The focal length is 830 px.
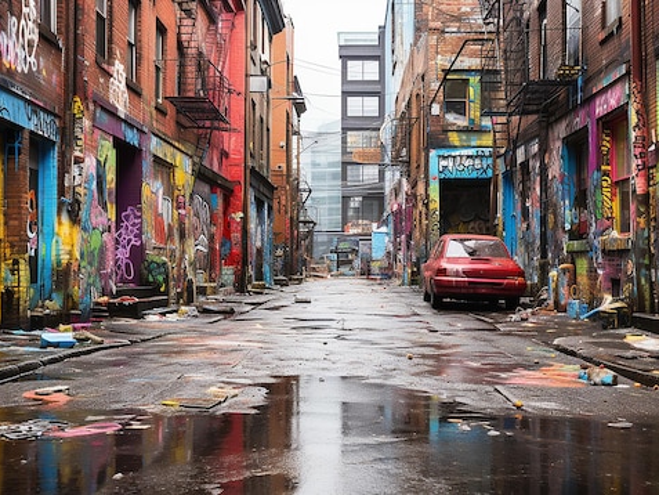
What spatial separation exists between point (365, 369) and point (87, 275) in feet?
23.5

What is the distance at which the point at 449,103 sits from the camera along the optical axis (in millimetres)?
33630

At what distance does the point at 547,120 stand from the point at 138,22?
9.29 meters

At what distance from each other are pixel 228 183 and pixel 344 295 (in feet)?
17.3

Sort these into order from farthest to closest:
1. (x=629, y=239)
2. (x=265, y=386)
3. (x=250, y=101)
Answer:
(x=250, y=101)
(x=629, y=239)
(x=265, y=386)

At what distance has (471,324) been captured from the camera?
48.5ft

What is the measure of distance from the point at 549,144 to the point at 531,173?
2104 mm

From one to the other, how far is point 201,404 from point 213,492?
92.9 inches

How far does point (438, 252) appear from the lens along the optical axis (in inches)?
785

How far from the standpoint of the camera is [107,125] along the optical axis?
1491 centimetres

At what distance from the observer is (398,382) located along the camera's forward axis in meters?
7.54

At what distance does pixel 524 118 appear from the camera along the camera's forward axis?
71.6 ft

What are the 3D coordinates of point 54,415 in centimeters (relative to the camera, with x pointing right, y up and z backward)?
(-191, -117, -581)

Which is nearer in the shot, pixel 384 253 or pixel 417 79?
pixel 417 79

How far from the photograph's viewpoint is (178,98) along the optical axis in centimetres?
1890

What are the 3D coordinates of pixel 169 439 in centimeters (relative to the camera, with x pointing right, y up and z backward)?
(-97, -116, -506)

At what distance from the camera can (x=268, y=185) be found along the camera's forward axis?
36.6m

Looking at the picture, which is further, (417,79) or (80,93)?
(417,79)

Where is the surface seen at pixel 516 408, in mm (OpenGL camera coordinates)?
(1407, -1214, -6272)

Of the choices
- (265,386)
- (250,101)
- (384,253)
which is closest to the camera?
(265,386)

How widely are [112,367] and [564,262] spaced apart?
11849 millimetres

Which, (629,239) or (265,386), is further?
(629,239)

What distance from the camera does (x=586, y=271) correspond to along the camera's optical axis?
16376 millimetres
